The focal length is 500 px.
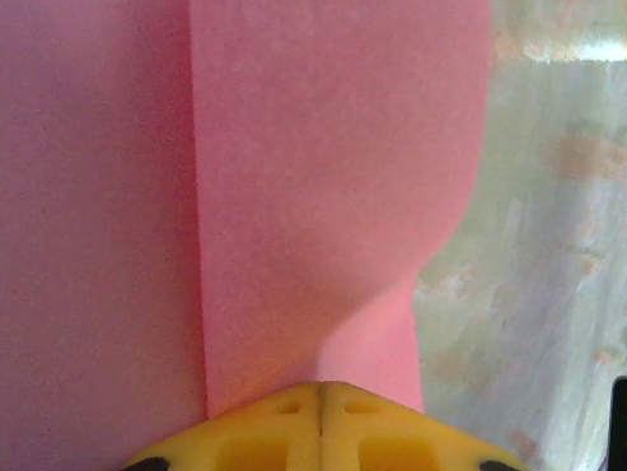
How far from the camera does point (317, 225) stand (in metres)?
0.082

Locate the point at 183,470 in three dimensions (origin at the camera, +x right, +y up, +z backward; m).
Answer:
(-0.016, -0.029, -0.063)

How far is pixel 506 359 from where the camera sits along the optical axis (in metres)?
0.188

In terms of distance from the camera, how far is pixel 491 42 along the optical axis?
0.113 meters

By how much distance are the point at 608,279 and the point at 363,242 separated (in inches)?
10.99

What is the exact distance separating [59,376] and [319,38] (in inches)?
2.19

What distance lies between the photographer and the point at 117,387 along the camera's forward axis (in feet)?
0.209

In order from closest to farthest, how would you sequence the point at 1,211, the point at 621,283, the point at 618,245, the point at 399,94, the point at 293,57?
the point at 1,211, the point at 293,57, the point at 399,94, the point at 618,245, the point at 621,283

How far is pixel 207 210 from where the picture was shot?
0.066 meters

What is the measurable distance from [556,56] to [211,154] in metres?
0.127

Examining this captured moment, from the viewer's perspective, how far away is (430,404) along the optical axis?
14.3 centimetres

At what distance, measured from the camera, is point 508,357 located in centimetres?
18.7

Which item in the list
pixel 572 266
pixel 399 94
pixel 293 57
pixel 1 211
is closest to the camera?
pixel 1 211

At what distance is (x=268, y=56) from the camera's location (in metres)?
0.066

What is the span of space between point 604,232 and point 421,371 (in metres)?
0.185

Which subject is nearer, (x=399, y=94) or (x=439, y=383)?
(x=399, y=94)

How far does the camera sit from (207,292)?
70mm

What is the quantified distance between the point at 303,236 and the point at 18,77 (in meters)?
0.045

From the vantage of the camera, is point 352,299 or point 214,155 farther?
point 352,299

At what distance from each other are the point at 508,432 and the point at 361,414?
16.7 centimetres

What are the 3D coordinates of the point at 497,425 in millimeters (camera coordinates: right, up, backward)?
(75, -77, -203)

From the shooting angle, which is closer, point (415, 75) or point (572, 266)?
point (415, 75)

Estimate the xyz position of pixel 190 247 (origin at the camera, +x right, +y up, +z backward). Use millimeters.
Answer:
(-16, -2, -66)
